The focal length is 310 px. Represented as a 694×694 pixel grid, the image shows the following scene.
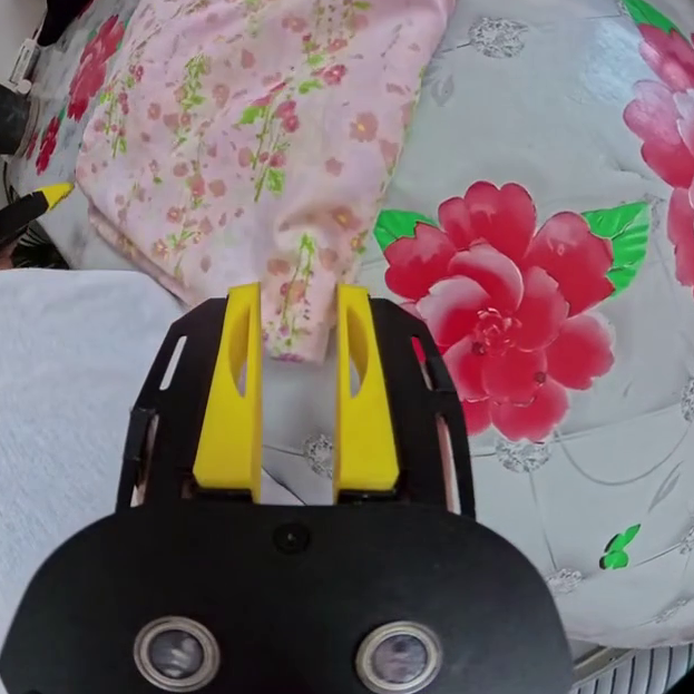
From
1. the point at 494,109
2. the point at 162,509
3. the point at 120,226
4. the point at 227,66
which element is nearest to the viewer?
the point at 162,509

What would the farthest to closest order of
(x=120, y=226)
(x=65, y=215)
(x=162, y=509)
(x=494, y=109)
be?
(x=65, y=215) → (x=120, y=226) → (x=494, y=109) → (x=162, y=509)

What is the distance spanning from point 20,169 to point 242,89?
32.63 inches

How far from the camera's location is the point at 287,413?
21.1 cm

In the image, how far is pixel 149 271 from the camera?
22.8 cm

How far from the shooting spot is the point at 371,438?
0.239ft

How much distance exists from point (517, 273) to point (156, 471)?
6.57 inches

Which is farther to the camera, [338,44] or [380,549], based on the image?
[338,44]

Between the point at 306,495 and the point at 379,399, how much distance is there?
173mm

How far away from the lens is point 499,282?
0.493ft

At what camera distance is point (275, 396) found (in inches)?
8.33

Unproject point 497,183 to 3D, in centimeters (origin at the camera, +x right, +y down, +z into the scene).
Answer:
(8.1, -7.9, 14.0)

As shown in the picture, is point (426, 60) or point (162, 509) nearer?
point (162, 509)

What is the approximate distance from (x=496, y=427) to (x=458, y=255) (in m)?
0.09

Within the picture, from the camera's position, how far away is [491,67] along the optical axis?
118mm

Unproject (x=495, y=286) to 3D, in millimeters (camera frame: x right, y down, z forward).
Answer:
(77, -28, 152)

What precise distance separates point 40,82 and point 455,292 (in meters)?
1.14

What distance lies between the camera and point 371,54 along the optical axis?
0.449ft

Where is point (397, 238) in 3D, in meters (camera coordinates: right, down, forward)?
(0.029, -0.058, 0.166)

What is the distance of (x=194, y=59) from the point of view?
0.17 m

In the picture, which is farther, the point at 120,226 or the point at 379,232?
the point at 120,226

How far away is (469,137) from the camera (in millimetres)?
138

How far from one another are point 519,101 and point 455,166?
53 mm
